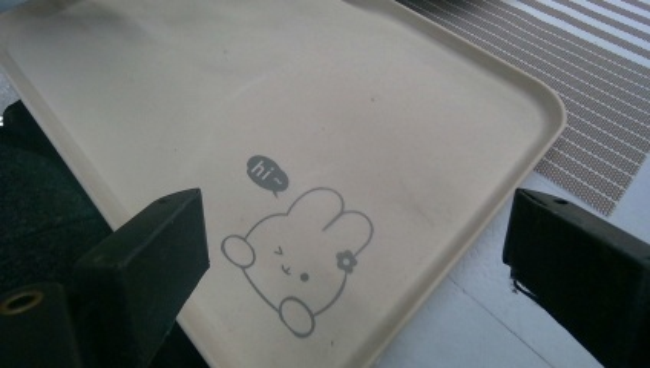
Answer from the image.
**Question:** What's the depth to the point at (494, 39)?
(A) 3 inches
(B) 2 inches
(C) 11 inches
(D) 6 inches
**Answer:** C

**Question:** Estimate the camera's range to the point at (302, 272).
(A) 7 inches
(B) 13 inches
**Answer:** A

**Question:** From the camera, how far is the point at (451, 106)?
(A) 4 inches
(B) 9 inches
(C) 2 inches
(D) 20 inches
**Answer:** B

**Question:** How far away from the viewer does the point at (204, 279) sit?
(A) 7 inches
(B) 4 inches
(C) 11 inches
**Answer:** A

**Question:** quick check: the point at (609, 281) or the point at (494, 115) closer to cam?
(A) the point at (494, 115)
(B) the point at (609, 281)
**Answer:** B

